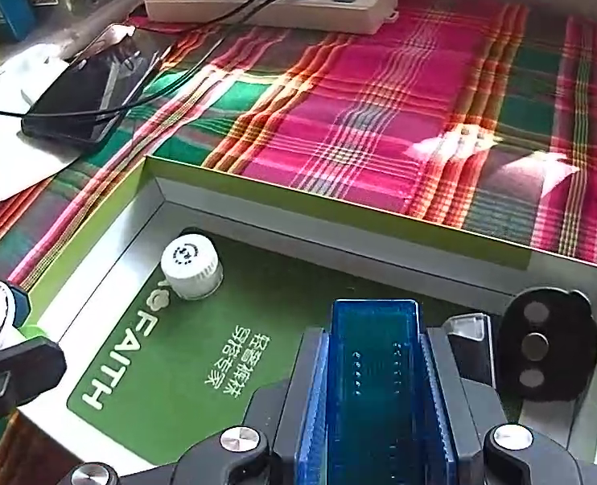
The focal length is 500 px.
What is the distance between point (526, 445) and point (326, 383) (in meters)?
0.051

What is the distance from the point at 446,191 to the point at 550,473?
0.210 m

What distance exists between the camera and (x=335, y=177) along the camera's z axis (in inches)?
11.03

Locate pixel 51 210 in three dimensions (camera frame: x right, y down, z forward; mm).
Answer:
(-168, -20, 305)

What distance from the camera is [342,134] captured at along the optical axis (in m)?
0.301

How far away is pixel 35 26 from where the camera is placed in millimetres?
555

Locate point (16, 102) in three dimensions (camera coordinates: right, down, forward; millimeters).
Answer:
(-230, -107, 340)

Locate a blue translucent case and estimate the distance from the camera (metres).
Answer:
(374,396), 0.109 metres

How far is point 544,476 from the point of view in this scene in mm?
64

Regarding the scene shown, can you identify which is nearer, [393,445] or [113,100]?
[393,445]

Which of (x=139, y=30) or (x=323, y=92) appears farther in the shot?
(x=139, y=30)

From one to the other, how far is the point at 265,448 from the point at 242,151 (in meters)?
0.246

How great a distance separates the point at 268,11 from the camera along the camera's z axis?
41.1 centimetres

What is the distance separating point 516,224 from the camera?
0.238 meters

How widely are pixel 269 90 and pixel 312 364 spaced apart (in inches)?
10.87

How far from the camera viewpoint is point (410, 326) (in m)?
0.117

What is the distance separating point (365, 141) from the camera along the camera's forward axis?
0.964ft

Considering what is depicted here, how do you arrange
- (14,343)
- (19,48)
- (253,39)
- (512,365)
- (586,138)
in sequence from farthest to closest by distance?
(19,48)
(253,39)
(586,138)
(512,365)
(14,343)
